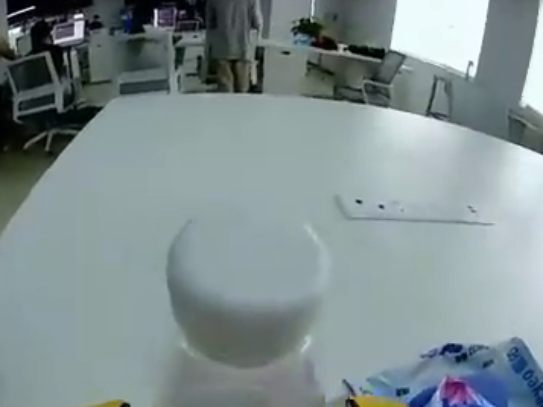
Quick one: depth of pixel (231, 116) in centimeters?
68.9 cm
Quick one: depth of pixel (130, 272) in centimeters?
28.1 cm
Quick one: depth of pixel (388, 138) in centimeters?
69.4 cm
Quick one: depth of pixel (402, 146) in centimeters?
66.9 cm
